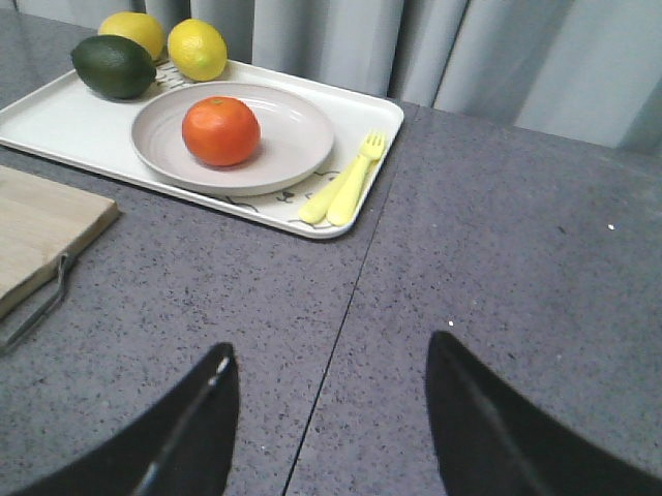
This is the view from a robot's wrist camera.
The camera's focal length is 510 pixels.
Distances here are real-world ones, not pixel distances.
1. Say how far the spot at x=46, y=253 is from the spot at x=43, y=231.
I get 2.5 centimetres.
2. Which lies at the greater depth: the spot at x=305, y=182 or the spot at x=566, y=429?
The spot at x=305, y=182 is further.
3. i need the depth for the spot at x=43, y=231
It's roughly 39.2 centimetres from the lens.
4. What's the range from the camera to the spot at x=46, y=253?
That's 37.6 centimetres.
